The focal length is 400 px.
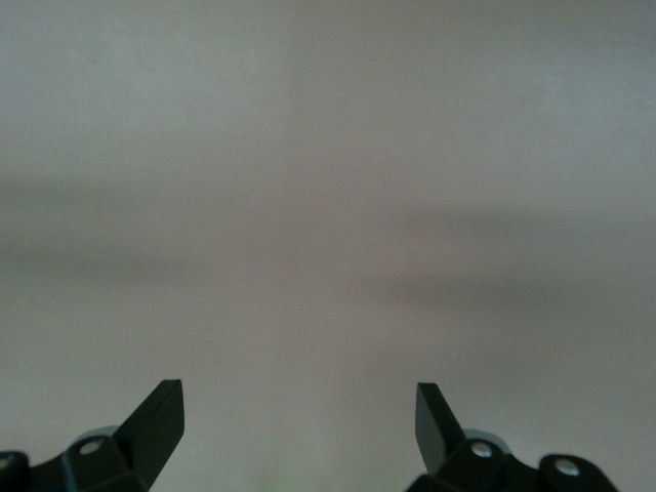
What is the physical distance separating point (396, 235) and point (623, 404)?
1.366 feet

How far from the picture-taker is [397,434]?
0.578m

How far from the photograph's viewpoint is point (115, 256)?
0.509m

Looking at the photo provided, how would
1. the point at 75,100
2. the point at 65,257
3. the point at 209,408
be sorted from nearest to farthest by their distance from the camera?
1. the point at 75,100
2. the point at 65,257
3. the point at 209,408

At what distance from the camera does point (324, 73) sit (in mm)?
447

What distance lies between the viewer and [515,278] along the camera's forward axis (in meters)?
0.511

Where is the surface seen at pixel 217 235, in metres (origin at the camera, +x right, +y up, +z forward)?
(-0.142, 0.016, 0.499)

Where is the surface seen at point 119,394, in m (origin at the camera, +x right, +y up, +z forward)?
(-0.305, -0.211, 0.567)

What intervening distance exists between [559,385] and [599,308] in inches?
4.88

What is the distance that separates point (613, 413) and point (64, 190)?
2.630ft

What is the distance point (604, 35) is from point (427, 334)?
403 millimetres

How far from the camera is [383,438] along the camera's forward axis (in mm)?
580

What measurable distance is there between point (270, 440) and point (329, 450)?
0.295 feet

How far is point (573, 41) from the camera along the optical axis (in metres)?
0.435

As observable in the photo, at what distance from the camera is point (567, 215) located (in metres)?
0.488

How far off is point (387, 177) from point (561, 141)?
20.8cm

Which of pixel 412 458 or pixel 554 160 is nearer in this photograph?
pixel 554 160

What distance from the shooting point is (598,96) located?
45.0 cm

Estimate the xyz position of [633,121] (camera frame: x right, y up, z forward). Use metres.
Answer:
(0.353, 0.147, 0.457)

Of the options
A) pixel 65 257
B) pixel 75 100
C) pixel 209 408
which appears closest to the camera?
pixel 75 100

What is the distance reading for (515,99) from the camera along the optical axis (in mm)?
452

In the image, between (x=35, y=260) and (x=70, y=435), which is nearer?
(x=35, y=260)

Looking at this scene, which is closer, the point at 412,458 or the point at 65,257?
the point at 65,257
